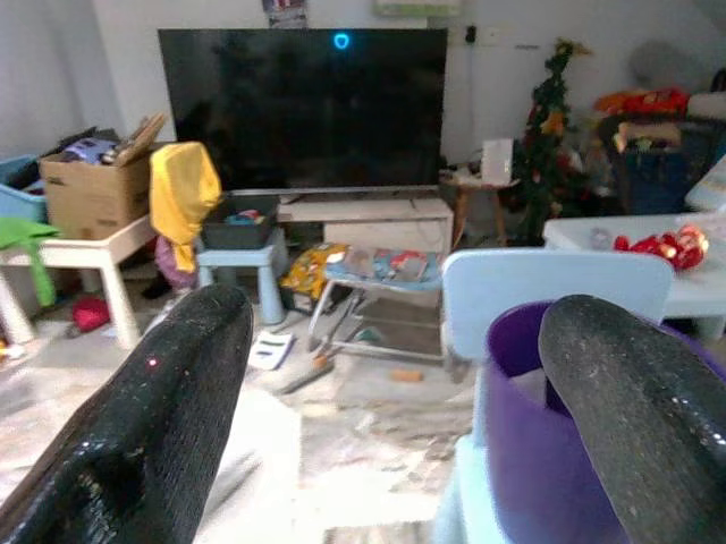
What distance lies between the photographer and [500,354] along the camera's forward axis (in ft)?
2.13

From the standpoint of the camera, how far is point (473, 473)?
77.5 cm

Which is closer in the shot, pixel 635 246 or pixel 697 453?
pixel 697 453

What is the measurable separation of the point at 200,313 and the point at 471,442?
0.84 m

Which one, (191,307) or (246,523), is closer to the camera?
(191,307)

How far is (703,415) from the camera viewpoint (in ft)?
0.20

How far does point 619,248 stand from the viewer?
1.09 metres

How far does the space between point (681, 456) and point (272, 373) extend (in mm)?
1479

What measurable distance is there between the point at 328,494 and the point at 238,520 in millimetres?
203

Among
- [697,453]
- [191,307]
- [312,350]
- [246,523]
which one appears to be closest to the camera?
[697,453]

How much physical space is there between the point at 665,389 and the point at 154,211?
5.342ft

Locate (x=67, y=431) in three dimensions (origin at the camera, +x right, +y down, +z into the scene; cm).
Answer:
(-4.0, 2.1, 6.1)

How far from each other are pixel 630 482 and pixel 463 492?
2.505 ft

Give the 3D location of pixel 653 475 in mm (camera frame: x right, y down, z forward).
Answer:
(41, 29, 66)

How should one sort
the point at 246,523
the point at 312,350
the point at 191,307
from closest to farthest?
the point at 191,307
the point at 246,523
the point at 312,350

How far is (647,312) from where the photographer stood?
2.492 feet

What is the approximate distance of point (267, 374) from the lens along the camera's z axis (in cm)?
146.3

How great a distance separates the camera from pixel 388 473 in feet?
3.66

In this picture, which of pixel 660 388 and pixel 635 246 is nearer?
pixel 660 388

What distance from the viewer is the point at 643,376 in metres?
0.07

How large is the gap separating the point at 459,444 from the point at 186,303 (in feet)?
2.75

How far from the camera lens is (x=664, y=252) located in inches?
40.67

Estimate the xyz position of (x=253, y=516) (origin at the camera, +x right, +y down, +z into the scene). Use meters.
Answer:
(-0.248, 0.545, 1.019)
